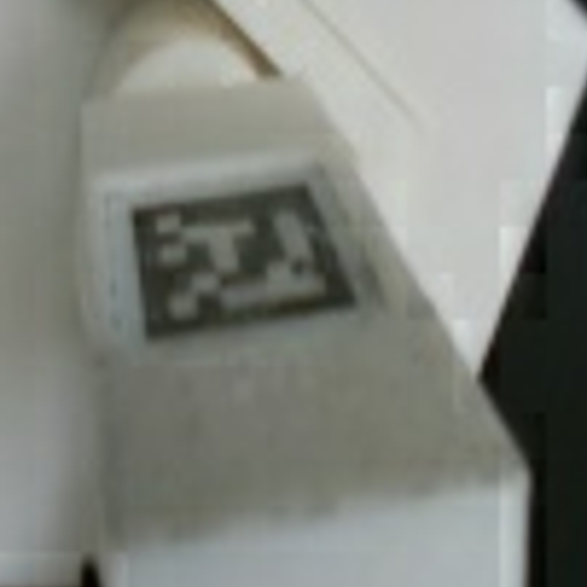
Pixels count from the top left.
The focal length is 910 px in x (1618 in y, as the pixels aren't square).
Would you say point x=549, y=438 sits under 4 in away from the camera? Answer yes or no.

No.

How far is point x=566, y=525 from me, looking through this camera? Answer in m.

0.186 m.

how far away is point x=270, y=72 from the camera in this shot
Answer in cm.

13.3 cm.

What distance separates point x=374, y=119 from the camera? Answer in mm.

134 mm.

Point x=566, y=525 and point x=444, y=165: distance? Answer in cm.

6.8 cm.

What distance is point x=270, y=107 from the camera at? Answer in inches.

4.9 in.

